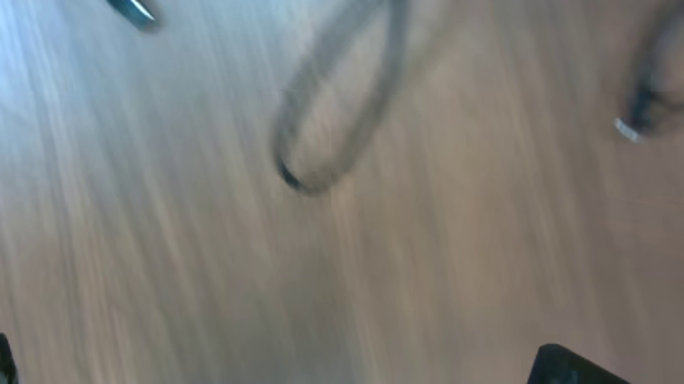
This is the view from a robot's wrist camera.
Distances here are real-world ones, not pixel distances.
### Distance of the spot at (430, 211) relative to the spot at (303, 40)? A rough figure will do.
Looks like 11 cm.

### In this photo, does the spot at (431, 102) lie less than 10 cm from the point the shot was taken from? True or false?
False

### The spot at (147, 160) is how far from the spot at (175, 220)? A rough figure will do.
I get 4 cm.

